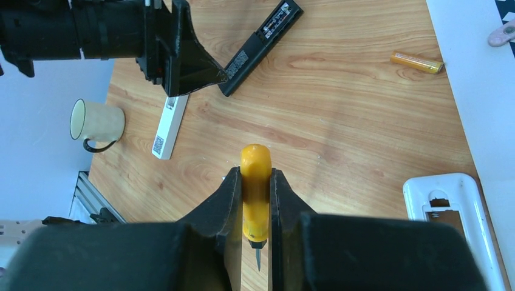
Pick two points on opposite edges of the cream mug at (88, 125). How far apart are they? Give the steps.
Physical size ≈ 11.1 cm
Endpoints: (70, 122), (122, 133)
Apparent size = √((122 − 70)² + (133 − 122)²) = 53 px
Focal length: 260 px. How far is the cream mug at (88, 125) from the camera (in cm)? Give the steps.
Distance from the camera = focal length × physical size ÷ apparent size = 260 × 11.1 ÷ 53 = 54.5 cm
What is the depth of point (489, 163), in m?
0.190
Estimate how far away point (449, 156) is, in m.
0.213
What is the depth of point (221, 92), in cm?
39.9
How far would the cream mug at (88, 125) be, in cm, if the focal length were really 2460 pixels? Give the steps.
Distance from the camera = focal length × physical size ÷ apparent size = 2460 × 11.1 ÷ 53 = 515.2 cm
